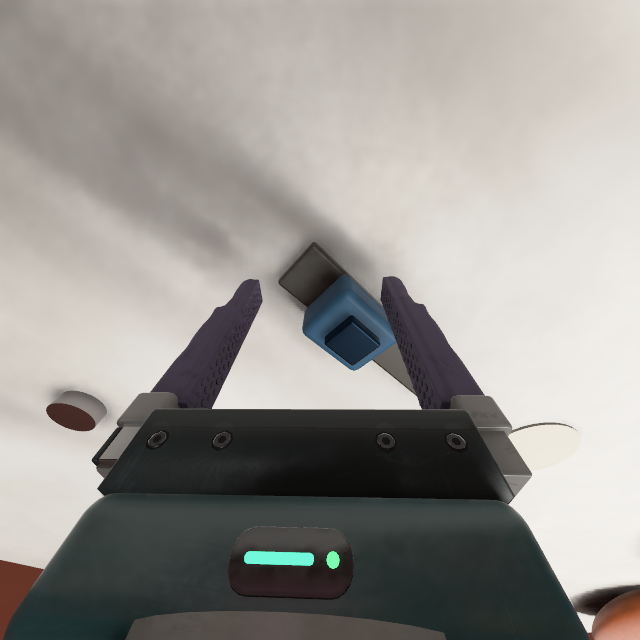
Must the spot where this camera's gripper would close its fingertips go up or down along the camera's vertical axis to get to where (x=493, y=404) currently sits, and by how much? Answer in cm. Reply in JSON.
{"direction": "down", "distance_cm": 4.5}

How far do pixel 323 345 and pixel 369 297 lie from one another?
5.0cm

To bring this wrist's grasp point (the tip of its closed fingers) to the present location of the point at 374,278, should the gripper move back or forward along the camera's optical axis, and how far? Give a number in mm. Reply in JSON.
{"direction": "forward", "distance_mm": 39}

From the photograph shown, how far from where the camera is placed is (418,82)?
142 mm

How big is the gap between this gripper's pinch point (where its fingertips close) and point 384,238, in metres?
0.067

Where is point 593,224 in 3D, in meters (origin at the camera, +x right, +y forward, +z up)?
(0.198, 0.180, 0.069)

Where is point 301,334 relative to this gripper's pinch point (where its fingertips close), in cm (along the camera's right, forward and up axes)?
(-1.8, 7.2, -3.4)

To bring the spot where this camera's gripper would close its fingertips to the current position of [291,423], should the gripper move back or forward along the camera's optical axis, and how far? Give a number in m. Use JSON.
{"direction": "back", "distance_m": 0.107}

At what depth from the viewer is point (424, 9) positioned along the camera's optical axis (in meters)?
0.127

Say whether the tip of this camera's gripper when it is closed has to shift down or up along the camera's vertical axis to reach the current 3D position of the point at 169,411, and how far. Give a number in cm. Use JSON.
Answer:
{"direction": "down", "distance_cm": 4.4}

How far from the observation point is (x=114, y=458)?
0.205 ft

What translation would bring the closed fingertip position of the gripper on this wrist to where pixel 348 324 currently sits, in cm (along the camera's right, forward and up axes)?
(1.8, -0.3, -2.4)

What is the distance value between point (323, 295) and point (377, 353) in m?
0.060

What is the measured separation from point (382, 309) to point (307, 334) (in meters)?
0.062

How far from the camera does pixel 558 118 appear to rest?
14.9 cm

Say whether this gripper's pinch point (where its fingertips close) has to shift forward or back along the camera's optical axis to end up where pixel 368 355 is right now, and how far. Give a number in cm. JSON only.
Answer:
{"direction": "forward", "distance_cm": 2.2}

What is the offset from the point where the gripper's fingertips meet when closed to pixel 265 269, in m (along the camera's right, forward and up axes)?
(-0.045, 0.038, 0.021)

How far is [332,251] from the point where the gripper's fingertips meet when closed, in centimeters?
4.5

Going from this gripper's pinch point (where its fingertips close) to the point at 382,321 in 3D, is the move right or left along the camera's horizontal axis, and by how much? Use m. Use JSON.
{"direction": "right", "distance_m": 0.044}

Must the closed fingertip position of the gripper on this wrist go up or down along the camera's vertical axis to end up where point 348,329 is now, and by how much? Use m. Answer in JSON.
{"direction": "down", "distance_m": 0.027}
